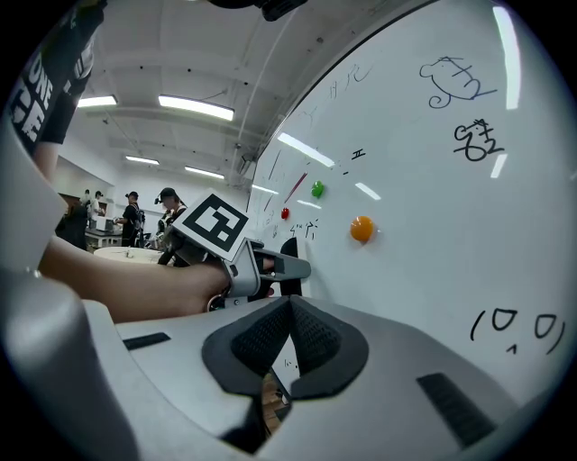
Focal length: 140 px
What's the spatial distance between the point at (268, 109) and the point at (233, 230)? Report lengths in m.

3.118

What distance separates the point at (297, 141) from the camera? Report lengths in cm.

37.2

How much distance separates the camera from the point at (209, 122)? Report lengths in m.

2.333

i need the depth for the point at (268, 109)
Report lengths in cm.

213.6

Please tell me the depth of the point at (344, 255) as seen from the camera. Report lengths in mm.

172

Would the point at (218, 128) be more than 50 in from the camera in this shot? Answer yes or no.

Yes.

